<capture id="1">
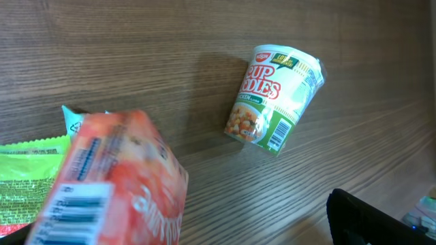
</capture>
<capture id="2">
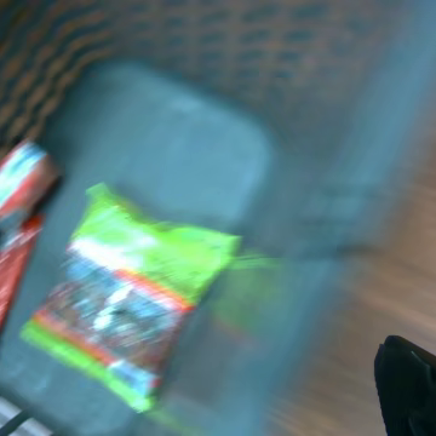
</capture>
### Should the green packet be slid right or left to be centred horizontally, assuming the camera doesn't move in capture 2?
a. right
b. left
a. right

